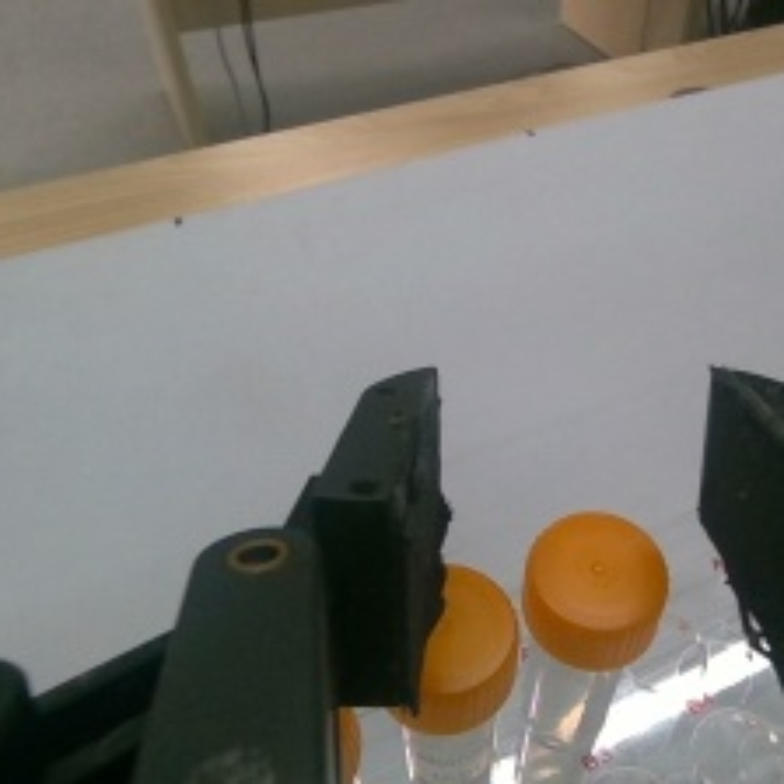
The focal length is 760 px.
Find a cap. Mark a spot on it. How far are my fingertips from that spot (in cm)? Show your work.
Where the fingertips would meet: at (563, 433), depth: about 11.2 cm
Cap: at (596, 568), depth: about 11.0 cm
Forward = object depth - fingertip depth = 11.0 - 11.2 = -0.2 cm
Right of the fingertips: about 0.5 cm
Down from the fingertips: about 1.9 cm
Straight-line distance = sqrt(forward^2 + right^2 + down^2) = sqrt((-0.2)^2 + 0.5^2 + 1.9^2) = 2.0 cm
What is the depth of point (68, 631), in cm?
22.8
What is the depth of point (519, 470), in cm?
27.5
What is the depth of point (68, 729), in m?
0.07
